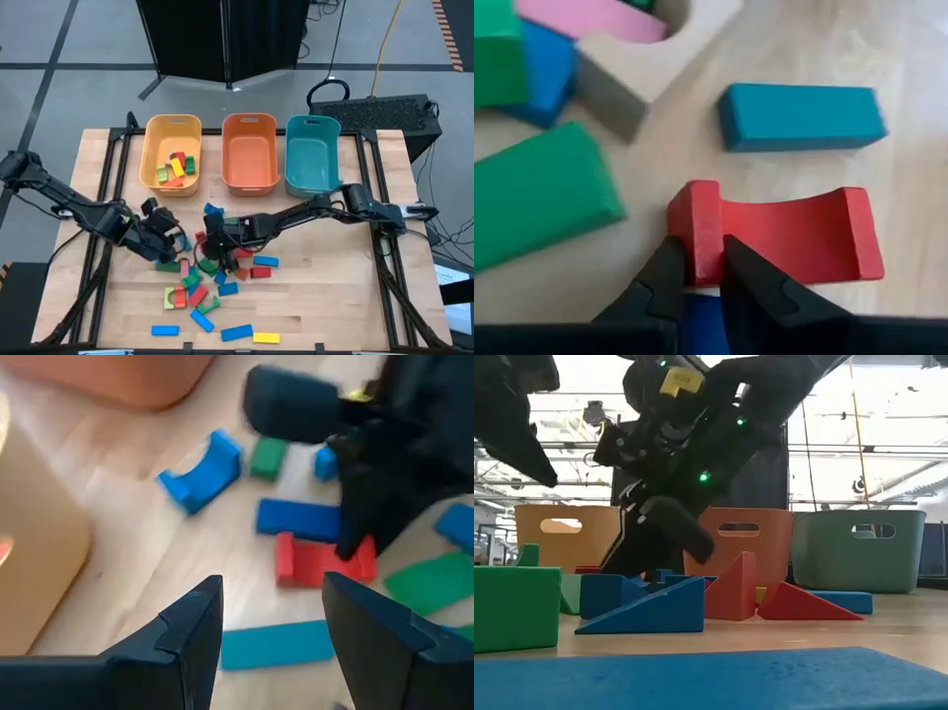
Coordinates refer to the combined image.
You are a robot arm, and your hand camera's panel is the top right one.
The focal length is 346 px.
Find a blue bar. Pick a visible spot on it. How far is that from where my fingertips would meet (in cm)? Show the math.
Where the fingertips would meet: at (698, 249), depth ≈ 10.9 cm
Blue bar: at (802, 117), depth ≈ 13.7 cm
Forward = object depth − fingertip depth = 13.7 − 10.9 = 2.8 cm
Right of the fingertips ≈ 4.4 cm
Down from the fingertips ≈ -4.8 cm
Total distance = √(forward² + right² + down²) = √(2.8² + 4.4² + (-4.8)²) = 7.1 cm
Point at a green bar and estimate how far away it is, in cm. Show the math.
Position in the image: (505, 204)
Edge pixels: (486, 157), (523, 253)
Size in pixels = √((523 − 486)² + (253 − 157)²) = 103 px
Actual size ≈ 3.1 cm
Distance = focal length × actual size ÷ size in pixels = 346 × 3.1 ÷ 103 = 10.4 cm
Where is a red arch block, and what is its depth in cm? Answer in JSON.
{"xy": [779, 235], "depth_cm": 11.9}
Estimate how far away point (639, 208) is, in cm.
12.1
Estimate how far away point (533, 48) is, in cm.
11.4
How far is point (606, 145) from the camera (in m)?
0.125
